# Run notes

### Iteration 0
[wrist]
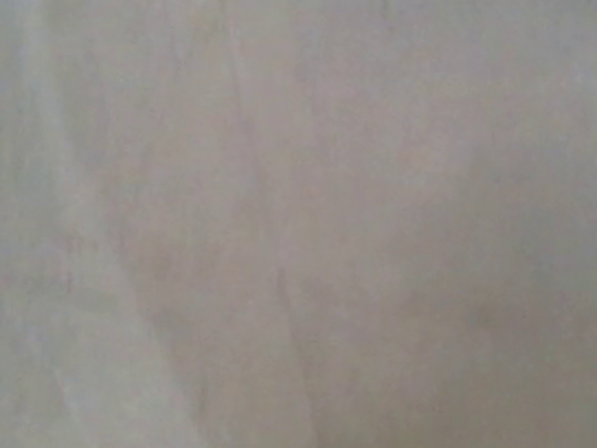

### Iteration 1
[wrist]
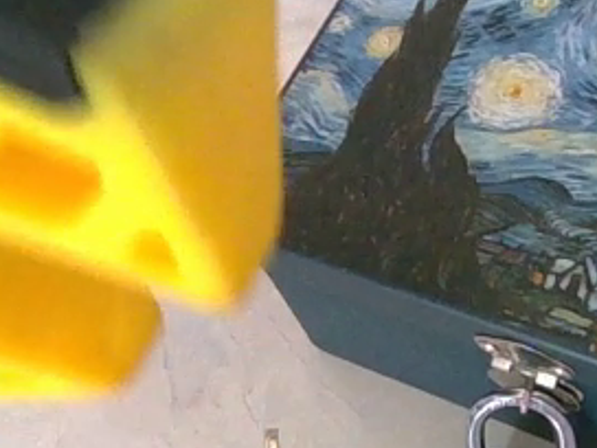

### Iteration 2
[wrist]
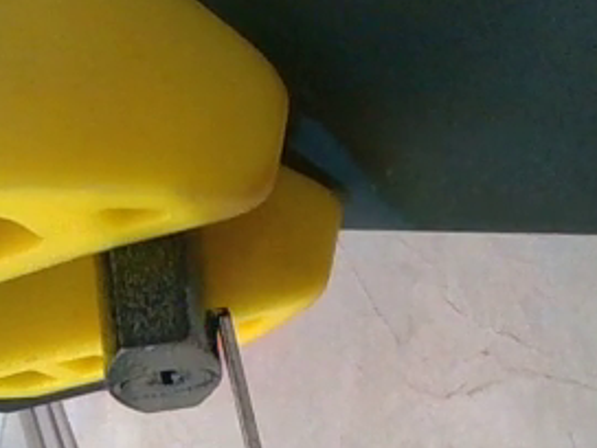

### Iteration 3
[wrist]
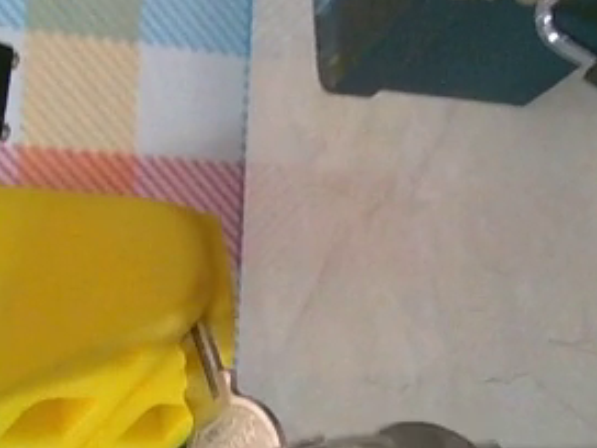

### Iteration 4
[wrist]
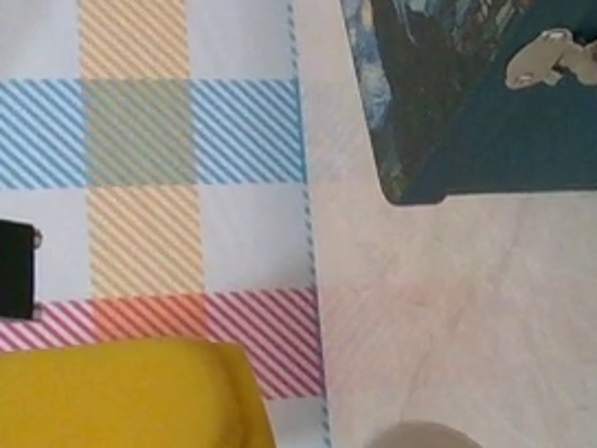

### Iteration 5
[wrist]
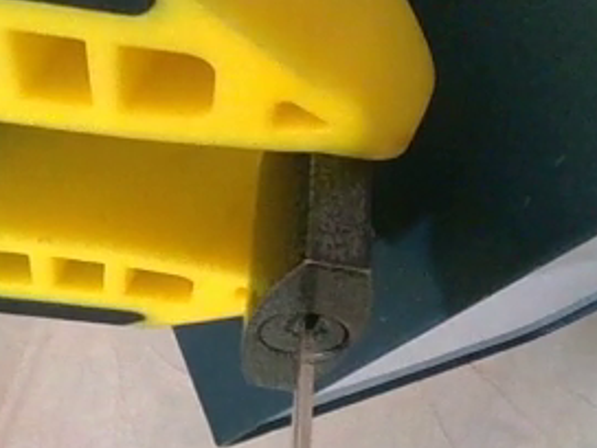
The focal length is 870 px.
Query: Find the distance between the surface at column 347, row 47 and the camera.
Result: 3.6 inches.
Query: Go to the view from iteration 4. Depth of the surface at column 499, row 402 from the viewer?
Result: 14.6 inches.
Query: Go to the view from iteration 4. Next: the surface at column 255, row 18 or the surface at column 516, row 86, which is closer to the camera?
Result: The surface at column 516, row 86.
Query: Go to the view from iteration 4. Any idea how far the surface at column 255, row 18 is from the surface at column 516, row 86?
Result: 21.3 inches.
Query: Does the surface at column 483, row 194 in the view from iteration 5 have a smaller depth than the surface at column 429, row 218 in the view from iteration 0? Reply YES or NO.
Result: NO.
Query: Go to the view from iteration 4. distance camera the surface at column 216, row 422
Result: 3.7 inches.
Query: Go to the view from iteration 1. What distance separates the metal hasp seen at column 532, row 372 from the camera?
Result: 7.6 inches.
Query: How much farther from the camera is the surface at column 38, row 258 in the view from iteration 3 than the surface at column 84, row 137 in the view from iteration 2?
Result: 1.3 inches.
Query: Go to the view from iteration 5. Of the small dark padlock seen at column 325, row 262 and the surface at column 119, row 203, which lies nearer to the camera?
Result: The small dark padlock seen at column 325, row 262.
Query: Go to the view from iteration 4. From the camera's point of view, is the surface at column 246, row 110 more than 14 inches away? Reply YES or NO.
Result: YES.
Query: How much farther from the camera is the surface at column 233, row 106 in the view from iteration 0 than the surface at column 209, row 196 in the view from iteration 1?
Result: 0.9 inches.
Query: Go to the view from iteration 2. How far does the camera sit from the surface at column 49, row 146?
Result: 2.9 inches.
